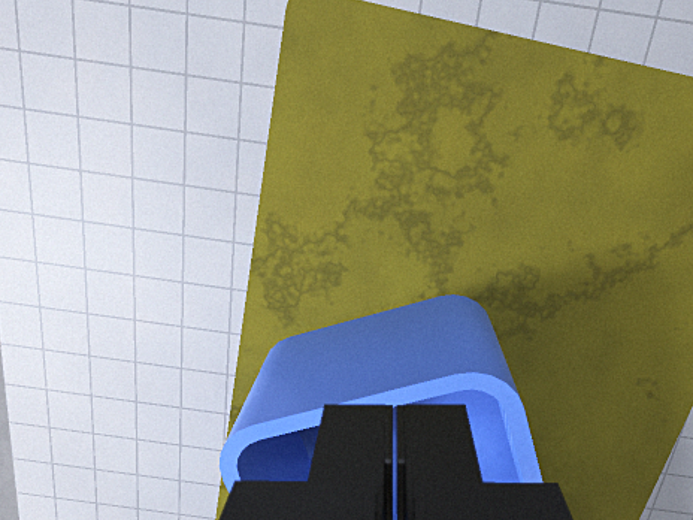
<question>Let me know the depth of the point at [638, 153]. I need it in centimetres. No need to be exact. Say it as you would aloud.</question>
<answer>twenty-two centimetres</answer>
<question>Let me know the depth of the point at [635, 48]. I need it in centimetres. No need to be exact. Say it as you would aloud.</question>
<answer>twenty-one centimetres</answer>
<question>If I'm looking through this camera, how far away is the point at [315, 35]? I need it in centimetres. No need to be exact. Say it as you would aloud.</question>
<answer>twenty-one centimetres</answer>
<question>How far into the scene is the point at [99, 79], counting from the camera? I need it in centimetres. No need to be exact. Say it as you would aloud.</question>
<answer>twenty-three centimetres</answer>
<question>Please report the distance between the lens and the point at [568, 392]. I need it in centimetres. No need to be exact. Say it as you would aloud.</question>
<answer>twenty-five centimetres</answer>
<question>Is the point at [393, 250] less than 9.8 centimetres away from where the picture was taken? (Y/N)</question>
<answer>N</answer>
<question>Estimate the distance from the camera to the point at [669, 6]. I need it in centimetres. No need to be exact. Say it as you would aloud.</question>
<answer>twenty centimetres</answer>
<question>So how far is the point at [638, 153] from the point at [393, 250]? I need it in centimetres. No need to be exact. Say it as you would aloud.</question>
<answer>ten centimetres</answer>
